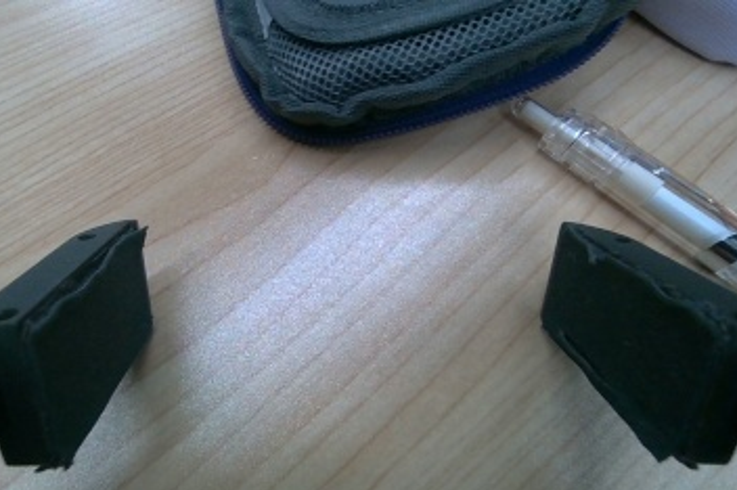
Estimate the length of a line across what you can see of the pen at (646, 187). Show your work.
True size ≈ 1.2 cm
Opposite edges: (631, 209), (662, 165)
Size in pixels = √((662 - 631)² + (209 - 165)²) = 54 px
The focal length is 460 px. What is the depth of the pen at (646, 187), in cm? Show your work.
Depth = focal length · true size / size in pixels = 460 · 1.2 / 54 = 10.2 cm
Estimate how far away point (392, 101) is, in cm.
10.4
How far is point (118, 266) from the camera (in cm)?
7.7
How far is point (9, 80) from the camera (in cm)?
12.5
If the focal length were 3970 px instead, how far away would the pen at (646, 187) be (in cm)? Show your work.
Depth = focal length · true size / size in pixels = 3970 · 1.2 / 54 = 88.2 cm
